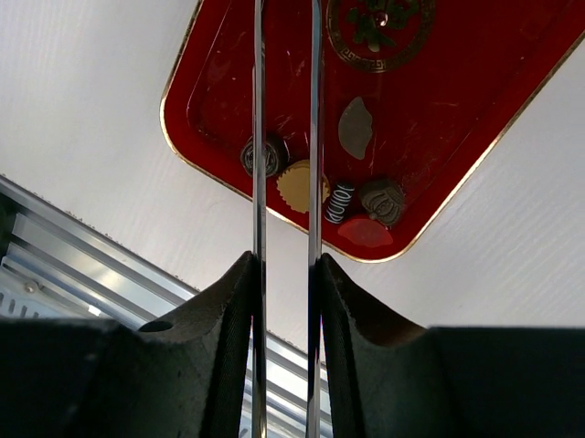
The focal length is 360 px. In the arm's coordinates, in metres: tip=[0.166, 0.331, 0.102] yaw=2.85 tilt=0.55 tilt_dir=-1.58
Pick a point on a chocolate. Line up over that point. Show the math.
Chocolate: at (382, 195)
Going straight down, the gripper lands at: (308, 211)
Error right in the picture ≈ 0.041 m
Error up in the picture ≈ 0.011 m
Picture right, in the arm's axes = (cos(yaw), sin(yaw)) = (cos(2.85), sin(2.85)) = (-0.958, 0.287)
Picture up, in the arm's axes = (-sin(yaw), cos(yaw)) = (-0.287, -0.958)
Move = error right × picture right + error up × picture up = 0.041 × (-0.958, 0.287) + 0.011 × (-0.287, -0.958) = (-0.042, 0.001) m
New position = tip + move = (0.166, 0.331) + (-0.042, 0.001) = (0.124, 0.332) m
Distance to move = √((-0.042)² + 0.001²) = 0.042 m
Lined up to begin with (within 0.02 m)? 0.042 ≥ 0.02, so no
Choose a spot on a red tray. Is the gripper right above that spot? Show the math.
Red tray: at (466, 63)
Going straight down, the gripper lands at: (308, 211)
Error right in the picture ≈ 0.080 m
Error up in the picture ≈ 0.082 m
Picture right, in the arm's axes = (cos(yaw), sin(yaw)) = (cos(2.85), sin(2.85)) = (-0.958, 0.287)
Picture up, in the arm's axes = (-sin(yaw), cos(yaw)) = (-0.287, -0.958)
Move = error right × picture right + error up × picture up = 0.080 × (-0.958, 0.287) + 0.082 × (-0.287, -0.958) = (-0.100, -0.056) m
New position = tip + move = (0.166, 0.331) + (-0.100, -0.056) = (0.066, 0.275) m
Distance to move = √((-0.100)² + (-0.056)²) = 0.115 m
Lined up (within 0.02 m)? 0.115 ≥ 0.02, so no
